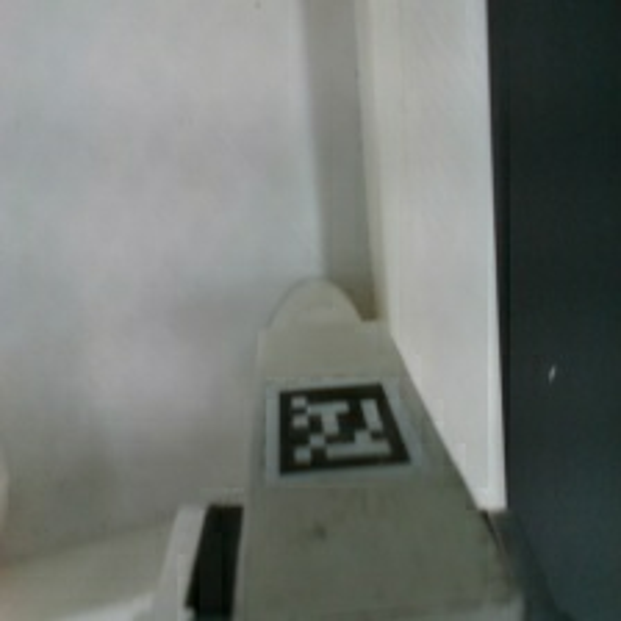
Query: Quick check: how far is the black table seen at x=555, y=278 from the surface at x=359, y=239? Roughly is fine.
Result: 6cm.
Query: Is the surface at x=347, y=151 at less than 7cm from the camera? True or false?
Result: False.
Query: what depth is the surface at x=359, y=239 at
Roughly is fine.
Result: 13cm.
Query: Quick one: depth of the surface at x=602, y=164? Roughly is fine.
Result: 13cm.
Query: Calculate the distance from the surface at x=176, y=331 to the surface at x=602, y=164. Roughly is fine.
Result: 13cm.
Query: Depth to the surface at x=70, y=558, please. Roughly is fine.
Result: 14cm.
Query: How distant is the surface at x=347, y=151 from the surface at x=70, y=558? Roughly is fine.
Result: 11cm.
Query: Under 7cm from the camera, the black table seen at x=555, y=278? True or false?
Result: False.
